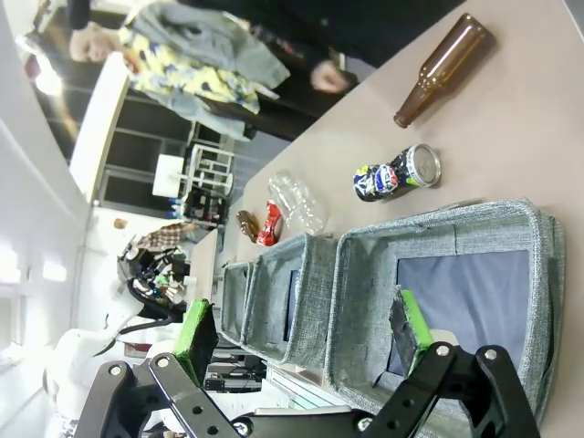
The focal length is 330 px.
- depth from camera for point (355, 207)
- Depth: 57.7 cm.
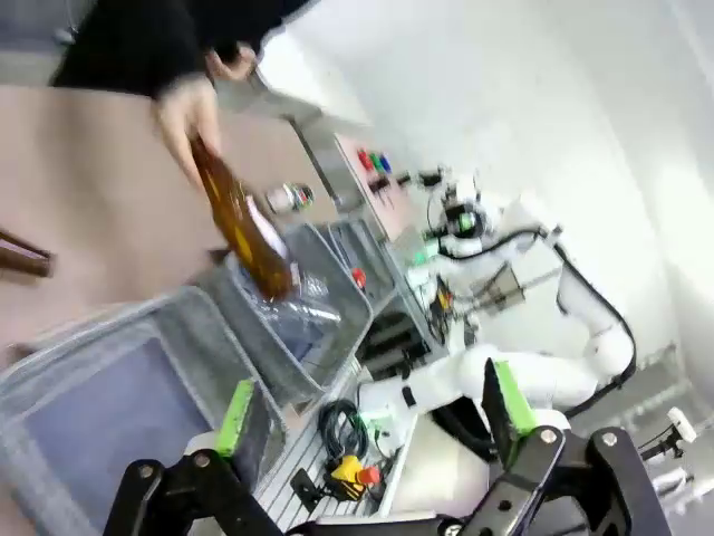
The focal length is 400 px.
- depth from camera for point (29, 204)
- Depth: 33.2 cm.
